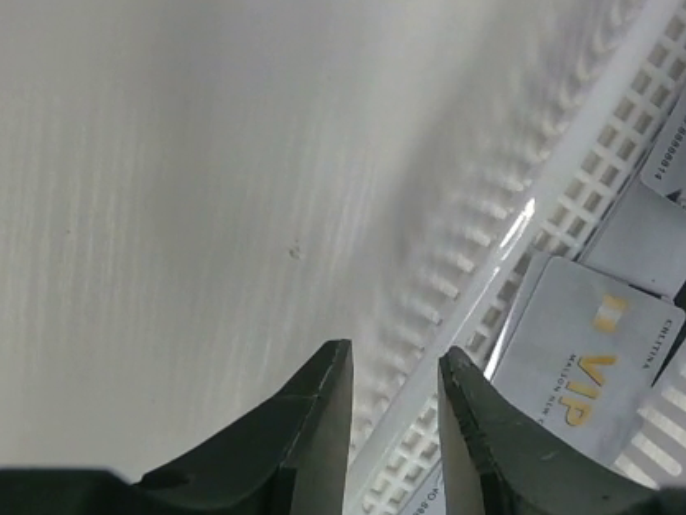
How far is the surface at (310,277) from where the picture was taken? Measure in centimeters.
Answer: 19.8cm
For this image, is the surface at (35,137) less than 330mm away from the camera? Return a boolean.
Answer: true
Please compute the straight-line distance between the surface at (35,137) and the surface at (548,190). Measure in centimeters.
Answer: 15.1cm
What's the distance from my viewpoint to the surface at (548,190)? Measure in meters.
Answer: 0.199m
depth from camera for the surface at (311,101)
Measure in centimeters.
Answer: 19.0cm
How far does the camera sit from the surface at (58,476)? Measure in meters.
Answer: 0.035m
